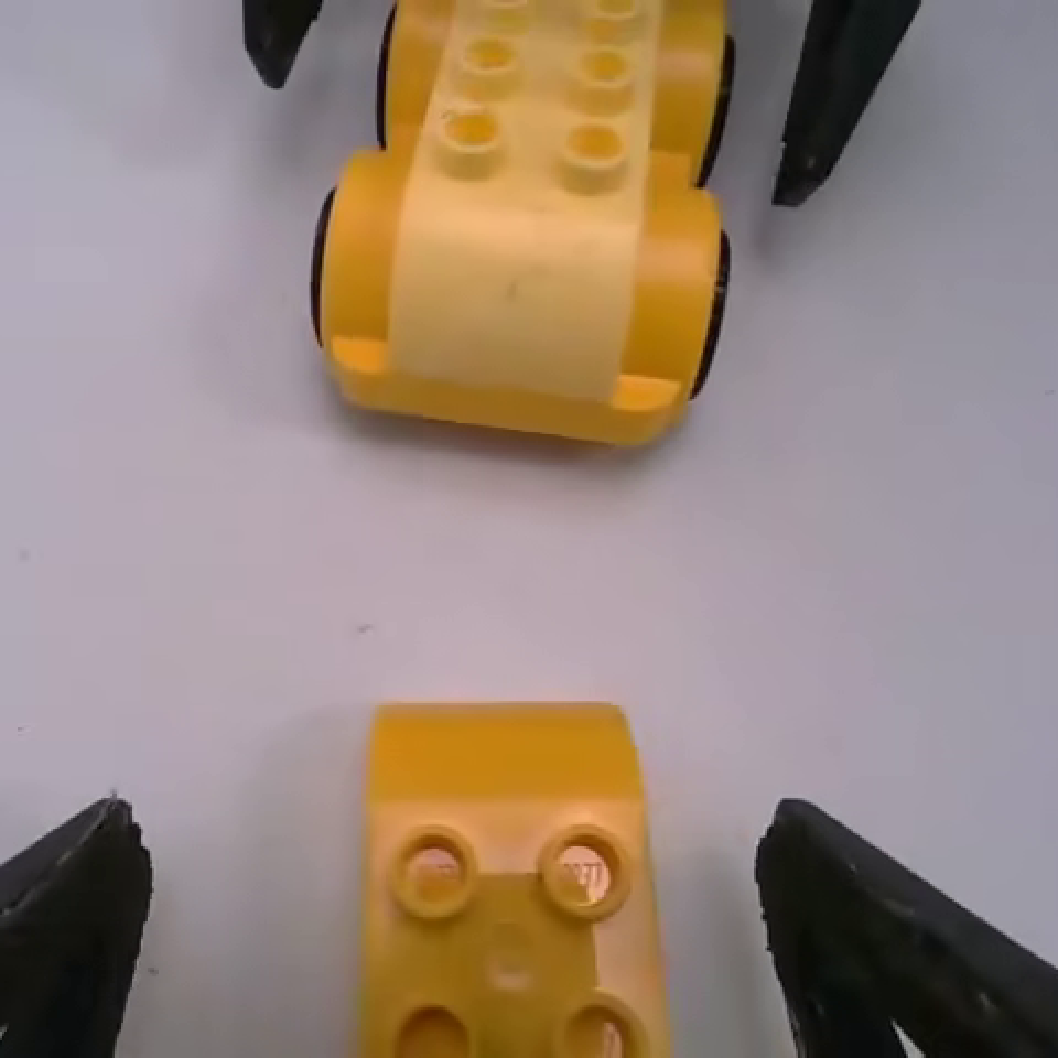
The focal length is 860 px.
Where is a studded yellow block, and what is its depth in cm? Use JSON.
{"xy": [508, 880], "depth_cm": 9.1}
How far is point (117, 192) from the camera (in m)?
0.171
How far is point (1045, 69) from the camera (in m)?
0.189
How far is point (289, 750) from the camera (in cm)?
12.1
